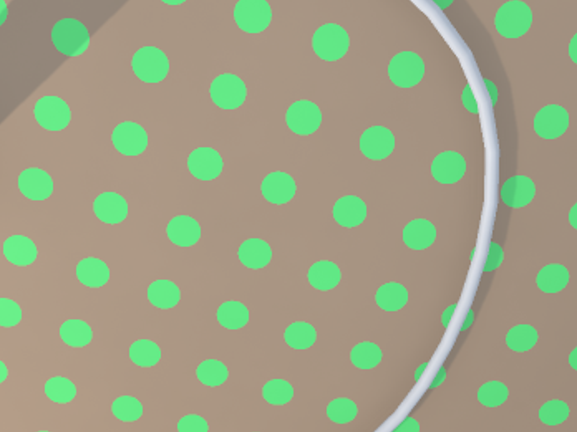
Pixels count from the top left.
In this image, the depth of point (576,316) is roughly 368 mm.
Seen from the camera, point (12,417) lies at a depth of 395 mm.
The distance from the camera to point (32,351) is 381 mm.
Seen from the camera, point (121,14) lies at a depth of 320 mm.
Point (189,227) has a depth from the camera of 355 mm.
From the lens, point (80,83) is about 331 mm away.
The distance between the lens and point (325,103) is 332 mm.
The actual distance between point (189,227) and point (80,83) is close to 81 mm.
